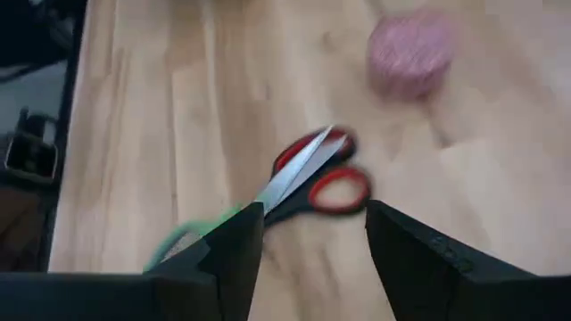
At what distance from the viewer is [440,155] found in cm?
21.5

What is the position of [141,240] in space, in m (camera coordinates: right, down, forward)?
(-0.130, 0.069, 0.255)

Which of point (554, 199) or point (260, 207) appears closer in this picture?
point (260, 207)

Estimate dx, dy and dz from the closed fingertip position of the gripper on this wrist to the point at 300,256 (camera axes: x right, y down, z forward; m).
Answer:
(-0.001, 0.051, 0.105)

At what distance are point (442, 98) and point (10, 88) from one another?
2.368 metres

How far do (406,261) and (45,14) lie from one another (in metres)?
2.036

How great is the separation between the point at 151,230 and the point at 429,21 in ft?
0.933

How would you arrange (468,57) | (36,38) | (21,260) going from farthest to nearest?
(36,38) > (21,260) > (468,57)

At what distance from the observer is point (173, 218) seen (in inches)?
10.04

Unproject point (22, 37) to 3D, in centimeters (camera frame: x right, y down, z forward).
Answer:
(-145.6, -68.8, 157.8)

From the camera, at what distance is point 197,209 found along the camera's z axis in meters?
0.252

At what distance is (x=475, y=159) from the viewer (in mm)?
207

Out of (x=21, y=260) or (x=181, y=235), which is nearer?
(x=181, y=235)

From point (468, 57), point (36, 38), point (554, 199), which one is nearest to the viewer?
point (554, 199)

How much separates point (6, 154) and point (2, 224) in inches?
3.75

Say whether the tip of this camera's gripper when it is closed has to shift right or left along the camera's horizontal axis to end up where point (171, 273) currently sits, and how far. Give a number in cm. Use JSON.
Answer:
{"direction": "left", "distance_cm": 3.3}

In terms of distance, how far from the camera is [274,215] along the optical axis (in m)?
0.228

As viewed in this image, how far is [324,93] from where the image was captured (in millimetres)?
263

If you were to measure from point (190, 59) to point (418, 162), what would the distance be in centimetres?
26.5

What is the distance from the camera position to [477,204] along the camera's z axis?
196mm

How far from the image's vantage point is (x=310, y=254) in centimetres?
21.3

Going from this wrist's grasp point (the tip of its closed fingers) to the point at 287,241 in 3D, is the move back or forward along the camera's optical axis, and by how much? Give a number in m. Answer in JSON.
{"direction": "forward", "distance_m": 0.112}

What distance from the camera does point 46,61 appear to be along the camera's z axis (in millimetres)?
1728

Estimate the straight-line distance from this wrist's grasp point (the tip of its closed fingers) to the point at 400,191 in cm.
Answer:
12.7

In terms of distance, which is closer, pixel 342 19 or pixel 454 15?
pixel 454 15

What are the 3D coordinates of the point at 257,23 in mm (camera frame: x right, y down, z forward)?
(-33, -155, 320)

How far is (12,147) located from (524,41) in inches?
18.17
